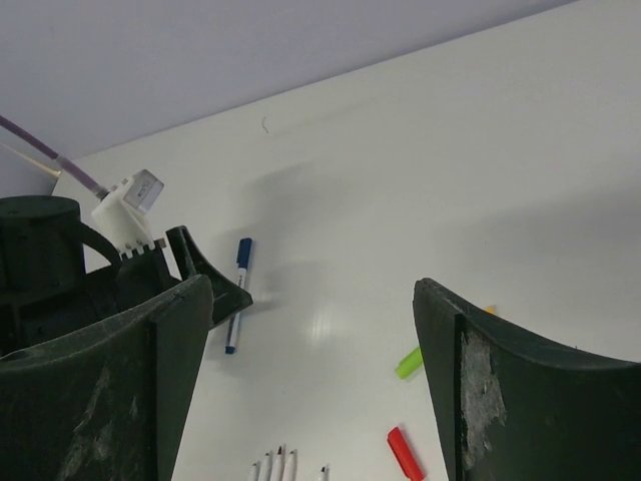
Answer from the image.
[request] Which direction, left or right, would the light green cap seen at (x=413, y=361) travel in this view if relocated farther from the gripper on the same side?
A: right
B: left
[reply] A
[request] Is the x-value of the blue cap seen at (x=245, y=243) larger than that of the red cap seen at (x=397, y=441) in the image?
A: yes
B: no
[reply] B
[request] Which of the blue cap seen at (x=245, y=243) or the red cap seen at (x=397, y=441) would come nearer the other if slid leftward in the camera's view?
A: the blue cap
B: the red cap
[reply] B
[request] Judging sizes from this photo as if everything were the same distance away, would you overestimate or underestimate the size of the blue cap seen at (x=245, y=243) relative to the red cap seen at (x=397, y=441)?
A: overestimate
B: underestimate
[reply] B
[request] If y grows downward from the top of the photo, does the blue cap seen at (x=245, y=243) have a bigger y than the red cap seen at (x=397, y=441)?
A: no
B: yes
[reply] A
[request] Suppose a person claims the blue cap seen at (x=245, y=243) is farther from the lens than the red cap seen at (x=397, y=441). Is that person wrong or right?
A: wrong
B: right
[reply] B
